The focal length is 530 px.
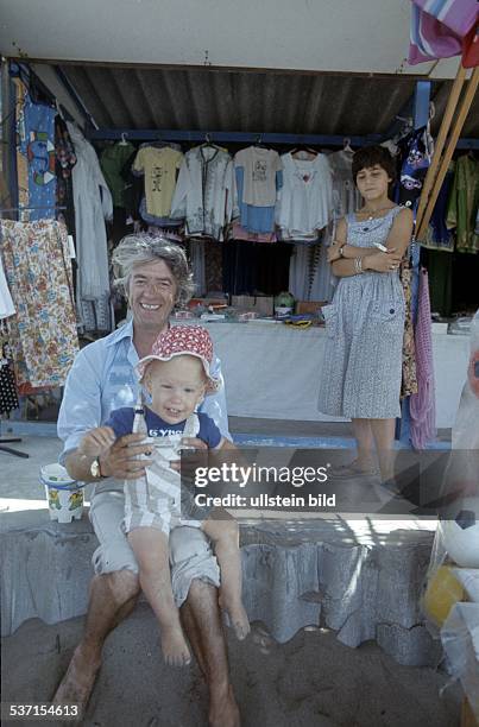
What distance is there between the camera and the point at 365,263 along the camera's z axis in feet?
9.11

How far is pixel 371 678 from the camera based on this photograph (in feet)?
6.40

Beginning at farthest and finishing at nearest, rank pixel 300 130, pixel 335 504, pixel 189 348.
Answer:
pixel 300 130 > pixel 335 504 > pixel 189 348

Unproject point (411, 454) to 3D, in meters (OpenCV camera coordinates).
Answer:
(1.13, 0.60, 3.49)

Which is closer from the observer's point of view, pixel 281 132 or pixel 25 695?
pixel 25 695

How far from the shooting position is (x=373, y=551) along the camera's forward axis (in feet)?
6.71

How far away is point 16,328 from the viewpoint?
11.7ft

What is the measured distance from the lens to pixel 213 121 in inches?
197

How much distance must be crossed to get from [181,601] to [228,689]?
1.00 feet

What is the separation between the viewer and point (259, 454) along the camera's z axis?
292 centimetres

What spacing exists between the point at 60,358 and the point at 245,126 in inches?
117

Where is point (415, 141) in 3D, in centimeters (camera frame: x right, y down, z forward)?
(105, -133, 319)

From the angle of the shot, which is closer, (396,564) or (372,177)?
(396,564)

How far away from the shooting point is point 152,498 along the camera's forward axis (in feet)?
4.88

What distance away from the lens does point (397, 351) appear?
286 cm

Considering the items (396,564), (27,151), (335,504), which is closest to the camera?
(396,564)

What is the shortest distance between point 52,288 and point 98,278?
140 cm

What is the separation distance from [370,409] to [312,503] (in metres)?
0.96

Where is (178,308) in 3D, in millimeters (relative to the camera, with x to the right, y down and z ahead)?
(-231, -211, 2031)

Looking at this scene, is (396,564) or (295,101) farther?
(295,101)

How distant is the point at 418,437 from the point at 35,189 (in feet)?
10.6

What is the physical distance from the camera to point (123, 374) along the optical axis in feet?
5.90

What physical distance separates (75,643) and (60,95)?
4.12 meters
